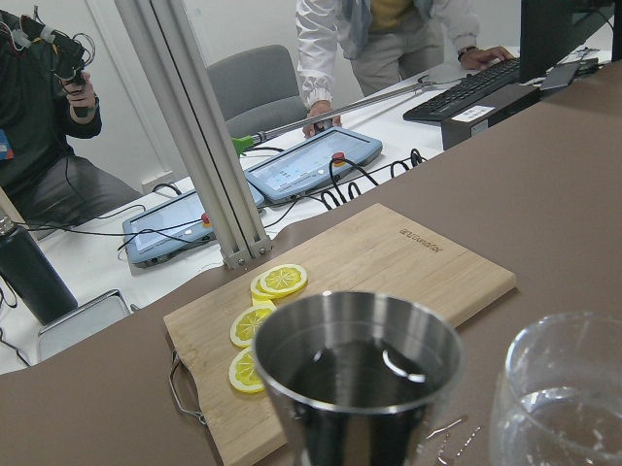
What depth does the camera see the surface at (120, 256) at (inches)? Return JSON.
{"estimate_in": 38.7}
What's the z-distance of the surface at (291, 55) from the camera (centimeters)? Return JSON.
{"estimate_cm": 233.2}
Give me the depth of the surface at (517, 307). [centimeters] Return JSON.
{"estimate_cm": 44.4}
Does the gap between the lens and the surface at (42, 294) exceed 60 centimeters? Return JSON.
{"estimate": true}
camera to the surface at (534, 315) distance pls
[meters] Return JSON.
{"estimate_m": 0.430}
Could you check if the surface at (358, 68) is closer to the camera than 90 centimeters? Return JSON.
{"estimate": false}
